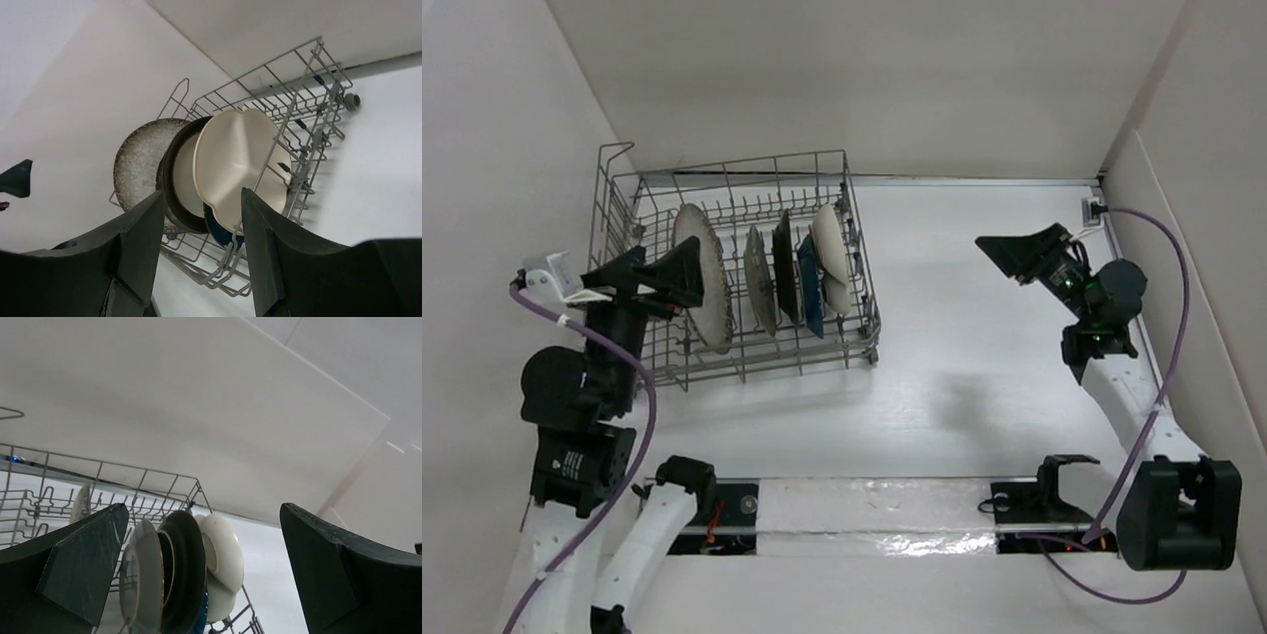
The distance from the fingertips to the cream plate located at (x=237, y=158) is 0.280 m.
